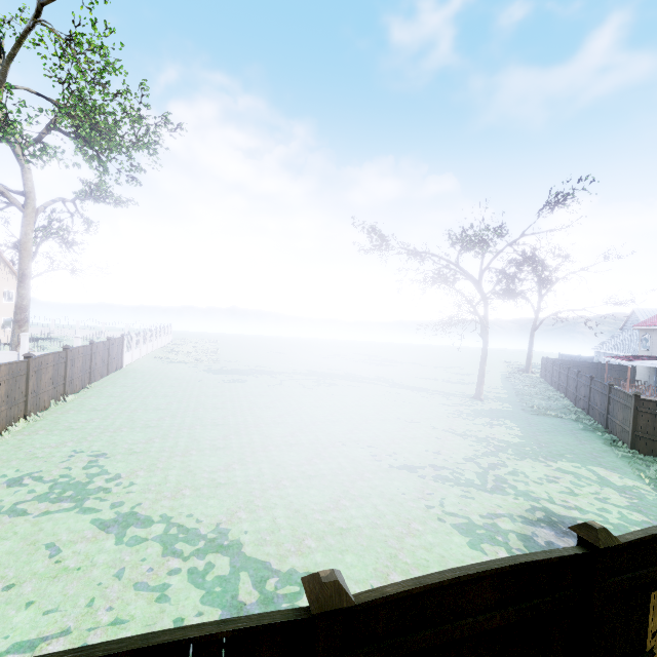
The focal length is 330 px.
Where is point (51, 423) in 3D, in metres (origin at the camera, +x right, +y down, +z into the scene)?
(-10.45, 3.59, 12.41)

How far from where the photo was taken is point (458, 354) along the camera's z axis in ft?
230

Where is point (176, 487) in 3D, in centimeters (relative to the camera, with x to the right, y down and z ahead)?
(-396, 412, 852)

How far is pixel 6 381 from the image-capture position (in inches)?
441

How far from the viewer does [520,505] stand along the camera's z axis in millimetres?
8836

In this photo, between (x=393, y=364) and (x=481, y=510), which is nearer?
(x=481, y=510)

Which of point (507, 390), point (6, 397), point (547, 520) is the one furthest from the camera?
point (507, 390)

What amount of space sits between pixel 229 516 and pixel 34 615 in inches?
132

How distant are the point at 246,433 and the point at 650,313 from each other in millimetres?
56067

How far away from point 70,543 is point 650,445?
62.8ft

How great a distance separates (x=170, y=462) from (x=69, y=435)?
4473 mm

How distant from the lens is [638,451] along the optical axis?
13.6 meters

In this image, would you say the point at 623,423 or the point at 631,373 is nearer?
the point at 623,423

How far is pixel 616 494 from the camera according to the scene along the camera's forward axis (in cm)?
989

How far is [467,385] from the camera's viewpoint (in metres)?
29.7

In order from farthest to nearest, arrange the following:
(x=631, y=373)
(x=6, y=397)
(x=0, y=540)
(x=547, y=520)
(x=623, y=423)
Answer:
1. (x=631, y=373)
2. (x=623, y=423)
3. (x=6, y=397)
4. (x=547, y=520)
5. (x=0, y=540)

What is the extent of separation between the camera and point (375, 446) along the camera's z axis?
40.9ft

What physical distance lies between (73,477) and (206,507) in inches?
155

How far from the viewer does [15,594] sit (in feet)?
16.6

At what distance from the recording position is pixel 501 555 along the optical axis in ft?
22.2

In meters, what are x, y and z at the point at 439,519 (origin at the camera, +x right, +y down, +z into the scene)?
(2.68, 4.60, 7.89)

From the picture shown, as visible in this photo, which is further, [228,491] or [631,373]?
[631,373]

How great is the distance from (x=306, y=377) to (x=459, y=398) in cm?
1163
